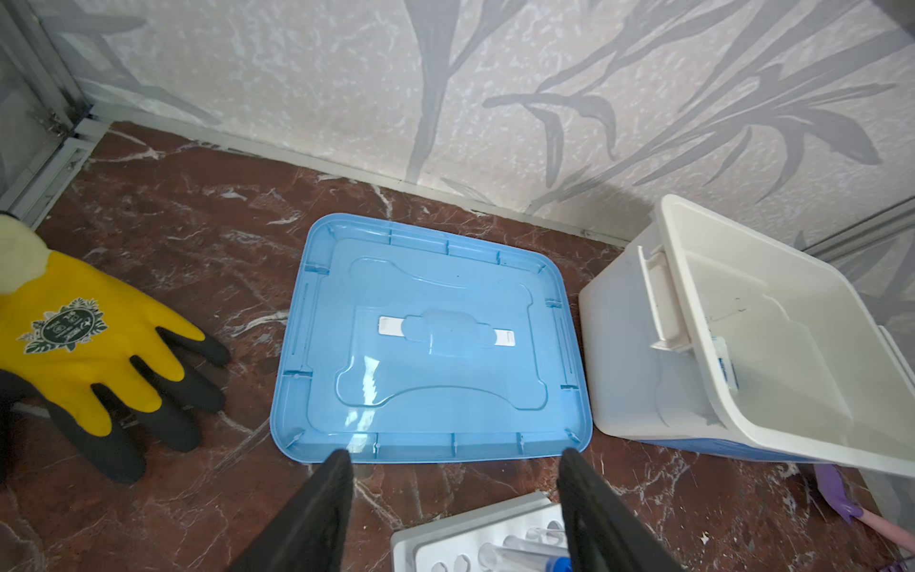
If I crop a thin strip at a time from the right side, which of the blue lid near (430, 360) or the yellow glove stays in the picture longer?
the yellow glove
If the picture were rotated 90 degrees clockwise, would the yellow glove appear above or below the blue lid?
above
Suppose I mirror this picture across its vertical axis. Would the white bin near (779, 403) then appear on the right or left?
left
Should a person facing the camera turn left to look at the white bin near (779, 403)?
yes
